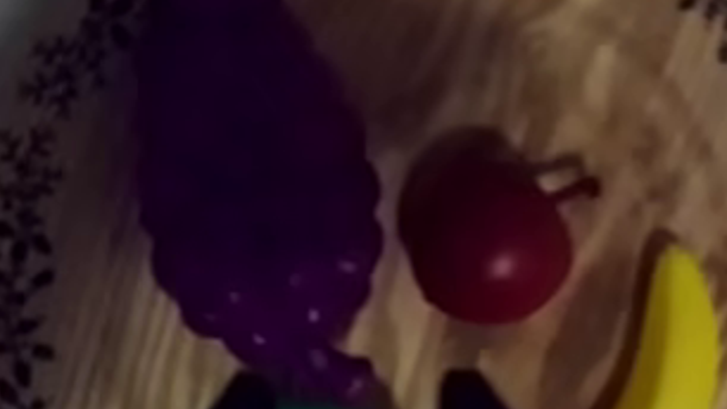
The small red fruit @ (485, 231) is approximately 2.2 inches in width.
